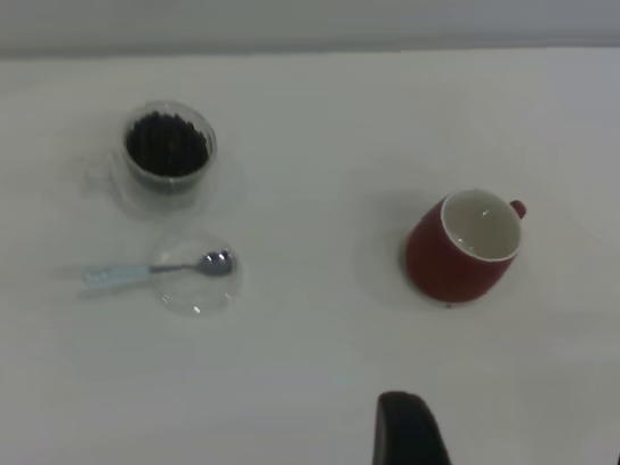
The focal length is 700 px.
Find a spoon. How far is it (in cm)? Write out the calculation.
Location: (217, 263)
Endpoints: (85, 283), (235, 261)
Size in pixels = √((235 − 85)² + (283 − 261)²) = 152 px
Actual size ≈ 13.8 cm
Distance = focal length × actual size ÷ size in pixels = 700 × 13.8 ÷ 152 = 63.6 cm
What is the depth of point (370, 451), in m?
0.598
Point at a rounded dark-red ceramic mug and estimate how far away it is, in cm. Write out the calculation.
Location: (464, 245)
Endpoints: (445, 302), (480, 189)
Size in pixels = √((480 − 445)² + (302 − 189)²) = 118 px
Actual size ≈ 10.9 cm
Distance = focal length × actual size ÷ size in pixels = 700 × 10.9 ÷ 118 = 64.7 cm
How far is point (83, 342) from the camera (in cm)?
59.7
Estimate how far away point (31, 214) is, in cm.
64.2
